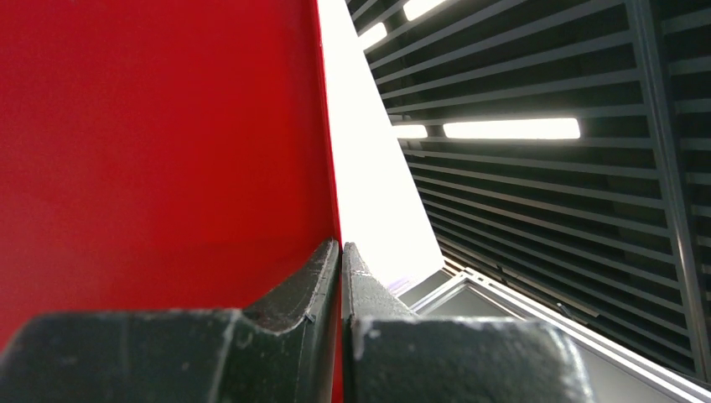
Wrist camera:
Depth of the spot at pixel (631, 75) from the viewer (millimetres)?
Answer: Depth: 1829 millimetres.
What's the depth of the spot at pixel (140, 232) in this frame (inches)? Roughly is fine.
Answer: That's 6 inches.
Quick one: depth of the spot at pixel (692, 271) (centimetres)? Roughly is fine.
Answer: Estimated at 203 centimetres.
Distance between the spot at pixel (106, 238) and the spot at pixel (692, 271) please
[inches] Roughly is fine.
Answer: I'd say 110 inches.
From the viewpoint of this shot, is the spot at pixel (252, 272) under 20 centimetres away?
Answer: Yes
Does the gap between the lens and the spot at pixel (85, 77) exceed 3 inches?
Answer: Yes
